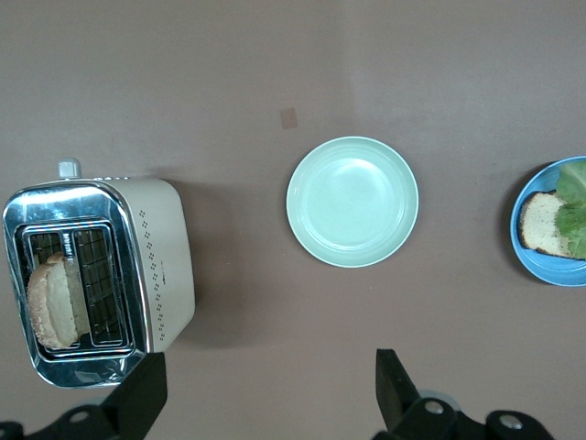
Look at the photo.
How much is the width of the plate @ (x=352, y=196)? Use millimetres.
199 millimetres

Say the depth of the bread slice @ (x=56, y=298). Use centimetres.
37.9 centimetres

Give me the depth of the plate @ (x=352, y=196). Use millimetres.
551 millimetres

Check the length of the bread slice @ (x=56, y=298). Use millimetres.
99 millimetres

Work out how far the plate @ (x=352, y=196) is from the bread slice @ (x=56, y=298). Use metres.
0.406 metres

